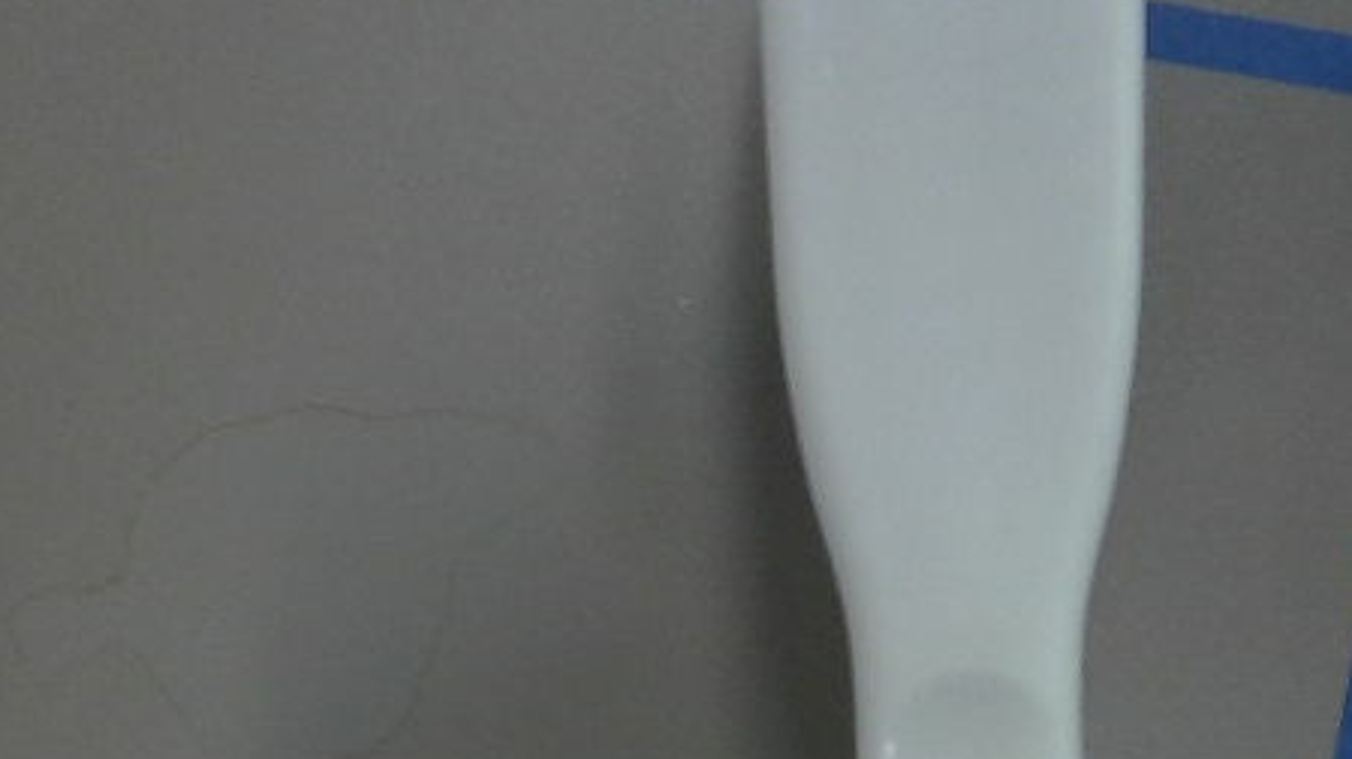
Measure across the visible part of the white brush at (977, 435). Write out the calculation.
Real span ≈ 2.7 cm
Opposite edges: (802, 437), (1118, 434)
Apparent span = √((1118 - 802)² + (437 - 434)²) = 316 px
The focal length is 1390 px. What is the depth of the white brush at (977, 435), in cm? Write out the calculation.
Depth = focal length · real span / apparent span = 1390 · 2.7 / 316 = 11.9 cm
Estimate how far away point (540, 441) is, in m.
0.252
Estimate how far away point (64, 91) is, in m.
0.253
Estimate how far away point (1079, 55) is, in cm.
11.5
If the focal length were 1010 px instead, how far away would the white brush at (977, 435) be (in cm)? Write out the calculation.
Depth = focal length · real span / apparent span = 1010 · 2.7 / 316 = 8.6 cm
